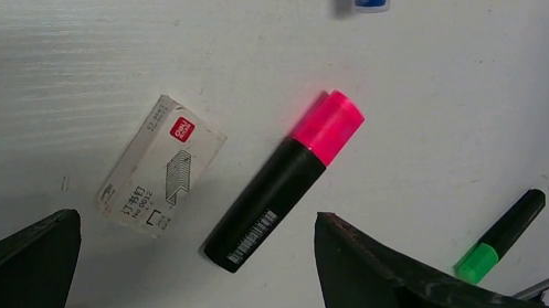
Q: At what distance from the camera does the small staple box appear (metres)? Tell me briefly.
A: 0.176 metres or so.
Q: Judging true size rather than image size, which is larger, the small staple box or the pink-and-black highlighter? Tell me briefly.
A: The pink-and-black highlighter, I'd say.
Q: teleop here, will the small staple box fit between the pads at 0.05 metres open? (yes/no)
A: yes
Q: Could you work out the distance between the pink-and-black highlighter at pixel x=283, y=184 and the small staple box at pixel x=161, y=166 (metres)? Tell me briefly.
A: Around 0.068 metres, point to point.
Q: Tell me the width of the pink-and-black highlighter in the real world. (in metres) Tell me briefly.
A: Somewhere near 0.025 metres.
Q: What distance is the pink-and-black highlighter from the camera at (metres)? Tell me briefly.
A: Somewhere near 0.214 metres.
